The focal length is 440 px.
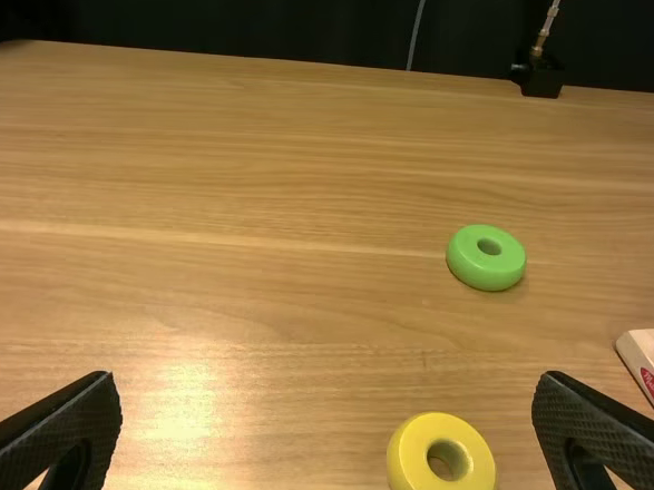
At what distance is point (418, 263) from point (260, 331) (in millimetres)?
122

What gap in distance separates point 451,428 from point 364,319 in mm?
86

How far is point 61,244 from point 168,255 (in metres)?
0.074

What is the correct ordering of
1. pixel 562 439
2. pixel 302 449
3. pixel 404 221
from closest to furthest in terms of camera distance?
1. pixel 562 439
2. pixel 302 449
3. pixel 404 221

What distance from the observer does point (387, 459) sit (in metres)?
0.194

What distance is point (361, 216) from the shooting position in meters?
0.342

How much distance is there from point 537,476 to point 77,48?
647mm

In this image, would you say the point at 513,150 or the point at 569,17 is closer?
the point at 513,150

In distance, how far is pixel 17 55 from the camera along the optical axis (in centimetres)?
51.6

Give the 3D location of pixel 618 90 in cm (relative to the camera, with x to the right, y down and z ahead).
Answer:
(38.9, -20.6, 58.4)

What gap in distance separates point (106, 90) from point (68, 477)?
0.491 meters

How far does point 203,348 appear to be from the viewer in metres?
0.243

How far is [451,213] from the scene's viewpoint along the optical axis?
1.167ft

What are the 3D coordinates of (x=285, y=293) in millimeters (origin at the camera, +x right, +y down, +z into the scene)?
(-26, 31, 277)

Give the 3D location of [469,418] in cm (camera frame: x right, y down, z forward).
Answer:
(7.4, 9.0, 22.5)

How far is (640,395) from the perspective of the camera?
0.800 feet

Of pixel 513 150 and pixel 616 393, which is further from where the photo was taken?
pixel 513 150

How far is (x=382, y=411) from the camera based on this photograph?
22.4cm

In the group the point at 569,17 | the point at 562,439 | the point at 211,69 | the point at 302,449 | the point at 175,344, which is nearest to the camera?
the point at 562,439

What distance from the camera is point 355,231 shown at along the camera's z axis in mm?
329

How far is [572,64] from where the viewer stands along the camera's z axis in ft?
1.976

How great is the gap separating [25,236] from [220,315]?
0.156 metres

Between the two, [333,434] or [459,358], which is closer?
[333,434]
